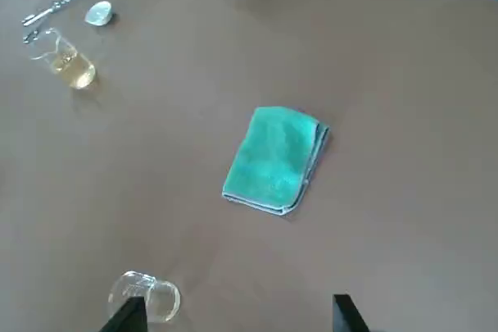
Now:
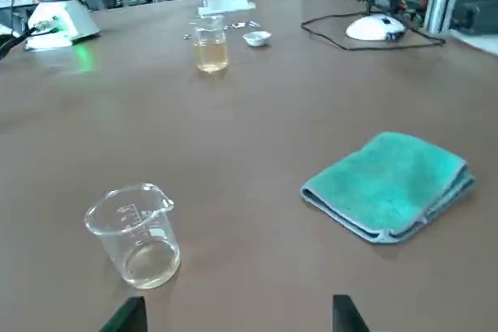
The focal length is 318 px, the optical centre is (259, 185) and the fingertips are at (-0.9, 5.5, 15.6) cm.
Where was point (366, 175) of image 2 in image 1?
[259, 160]
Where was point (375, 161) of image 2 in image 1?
[260, 143]
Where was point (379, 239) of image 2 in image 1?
[284, 212]
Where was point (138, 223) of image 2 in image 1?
[136, 286]
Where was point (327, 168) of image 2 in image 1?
[231, 165]
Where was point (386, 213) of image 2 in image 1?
[281, 187]
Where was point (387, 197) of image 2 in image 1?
[278, 174]
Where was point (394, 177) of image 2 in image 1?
[277, 153]
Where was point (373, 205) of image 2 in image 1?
[272, 184]
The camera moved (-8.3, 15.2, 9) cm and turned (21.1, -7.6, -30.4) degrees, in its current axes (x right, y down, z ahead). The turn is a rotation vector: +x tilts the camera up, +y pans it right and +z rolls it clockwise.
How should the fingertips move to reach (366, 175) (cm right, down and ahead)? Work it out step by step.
Same point in image 1: (259, 160)
Lens distortion: small
With the camera's turn undone = (259, 160) rotated by (-21.1, 7.6, 30.4) degrees = (282, 290)
Shift in y = 290 − 175 = 115 px
Pixels from centre = 290 − 185 = 105 px
Depth = (focal length × move down − pixels from centre × move ahead) / shift = (318 × 15.2 − 105 × 9) / 115 = (4833.6 − 945) / 115 = 3888.6 / 115 = 33.8 cm
Right of the camera = (x − centre x) × depth / focal length = (366 − 259) × 33.8 / 318 = 11.4 cm
Down from the camera = (y − centre y) × depth / focal length = (175 − 185) × 33.8 / 318 = -1.1 cm
Offset = (right, down, depth) − fingertips = (11.4, -1.1, 33.8) − (-0.9, 5.5, 15.6) = (12.3, -6.6, 18.2) cm
Would the fingertips close on that exact spot? no
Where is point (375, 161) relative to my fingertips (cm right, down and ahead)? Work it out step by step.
Same point in image 1: (260, 143)
Lens distortion: small
With the camera's turn undone = (260, 143) rotated by (-21.1, 7.6, 30.4) degrees = (292, 275)
Shift in y = 275 − 161 = 114 px
Pixels from centre = 275 − 185 = 90 px
Depth = (focal length × move down − pixels from centre × move ahead) / shift = (318 × 15.2 − 90 × 9) / 114 = (4833.6 − 810) / 114 = 4023.6 / 114 = 35.3 cm
Right of the camera = (x − centre x) × depth / focal length = (375 − 259) × 35.3 / 318 = 12.9 cm
Down from the camera = (y − centre y) × depth / focal length = (161 − 185) × 35.3 / 318 = -2.7 cm
Offset = (right, down, depth) − fingertips = (12.9, -2.7, 35.3) − (-0.9, 5.5, 15.6) = (13.8, -8.2, 19.7) cm
Would the fingertips close on that exact spot? no
